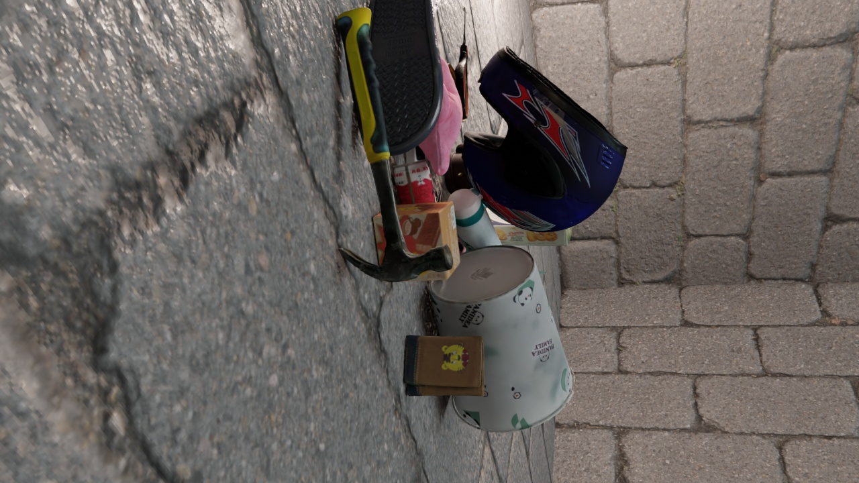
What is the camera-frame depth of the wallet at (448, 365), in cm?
90.7
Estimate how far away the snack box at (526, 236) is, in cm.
126.1
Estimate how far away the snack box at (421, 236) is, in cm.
84.1
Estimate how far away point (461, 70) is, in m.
1.109
